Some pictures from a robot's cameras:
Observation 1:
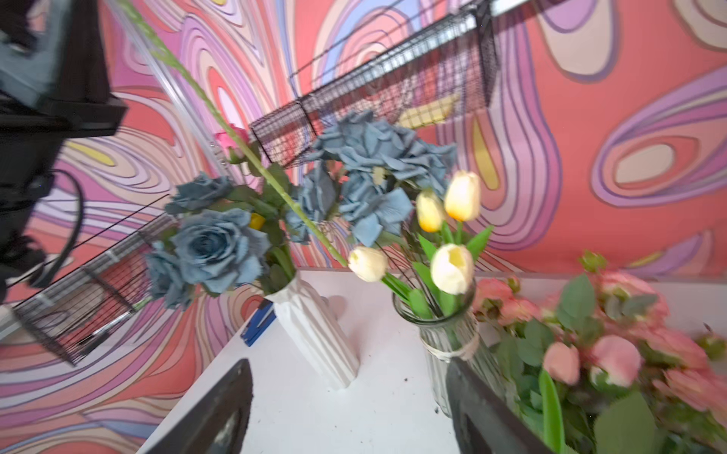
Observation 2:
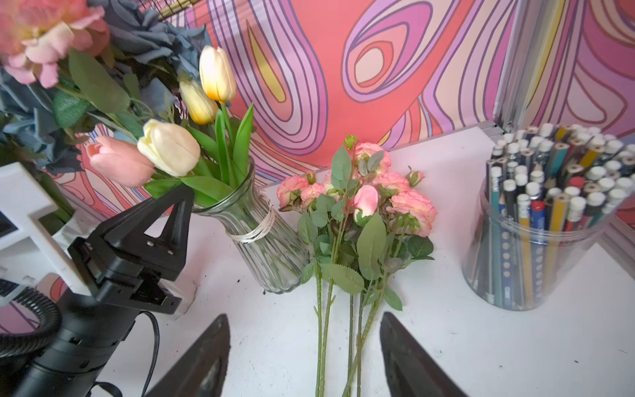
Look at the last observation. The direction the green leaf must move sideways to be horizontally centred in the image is right.
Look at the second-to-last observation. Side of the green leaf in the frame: right.
